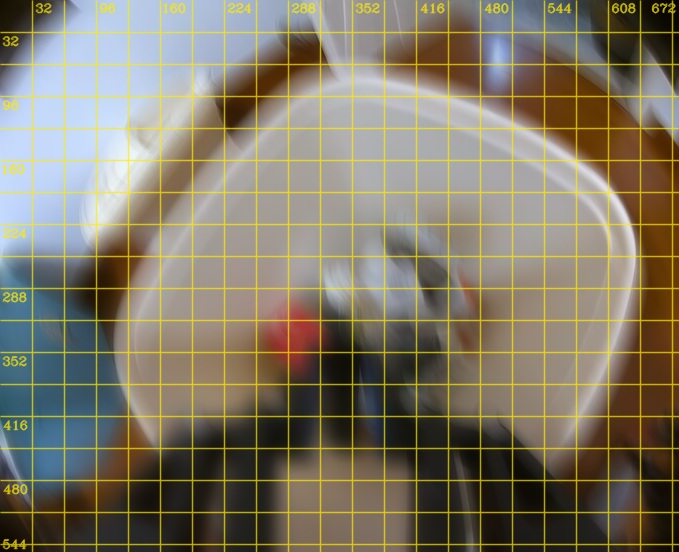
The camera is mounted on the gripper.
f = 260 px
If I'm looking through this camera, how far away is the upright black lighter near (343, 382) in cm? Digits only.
11.4
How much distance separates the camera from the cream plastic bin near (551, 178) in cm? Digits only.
9.3
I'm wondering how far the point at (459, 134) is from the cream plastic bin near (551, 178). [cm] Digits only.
5.6
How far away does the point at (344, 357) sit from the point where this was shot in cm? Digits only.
11.2
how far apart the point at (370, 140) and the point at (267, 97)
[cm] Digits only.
61.3
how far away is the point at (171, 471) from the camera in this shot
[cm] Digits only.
4.8
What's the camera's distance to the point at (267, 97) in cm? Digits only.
55.2
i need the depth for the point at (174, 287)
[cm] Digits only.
13.5
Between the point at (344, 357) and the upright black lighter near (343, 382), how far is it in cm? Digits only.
1.3
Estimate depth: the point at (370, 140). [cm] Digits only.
16.0
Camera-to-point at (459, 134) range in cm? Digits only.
11.5
